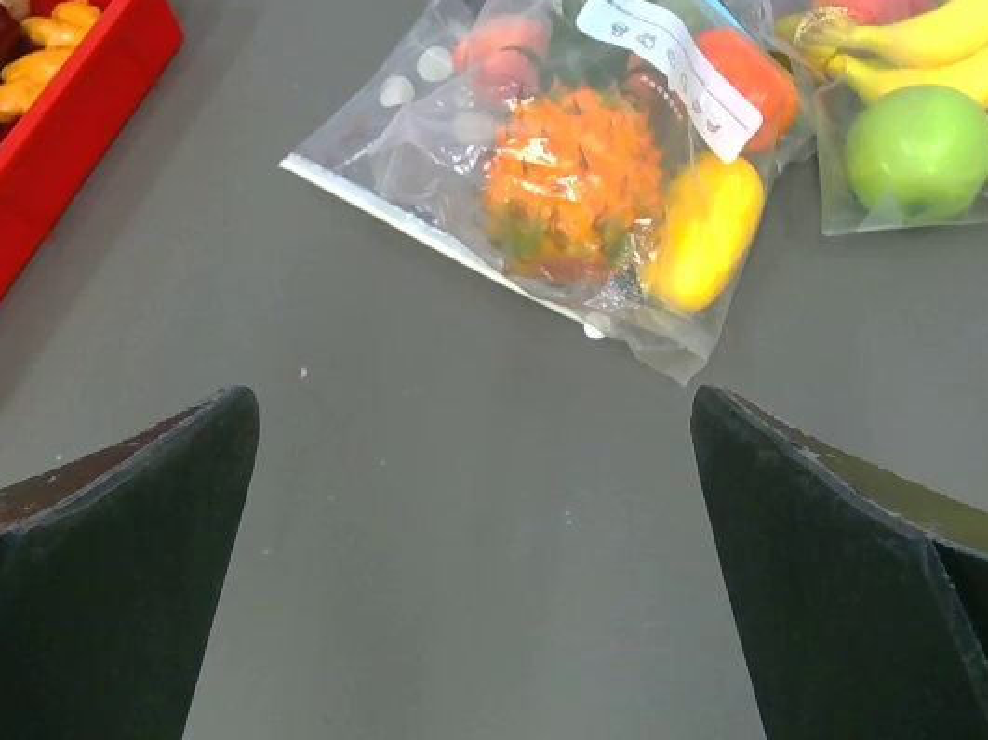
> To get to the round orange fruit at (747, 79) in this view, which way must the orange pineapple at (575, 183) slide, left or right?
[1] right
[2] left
1
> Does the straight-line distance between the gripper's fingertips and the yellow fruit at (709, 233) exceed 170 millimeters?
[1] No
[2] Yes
2
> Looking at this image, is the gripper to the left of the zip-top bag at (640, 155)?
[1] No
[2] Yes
2
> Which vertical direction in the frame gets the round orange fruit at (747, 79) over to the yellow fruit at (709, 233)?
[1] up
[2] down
2
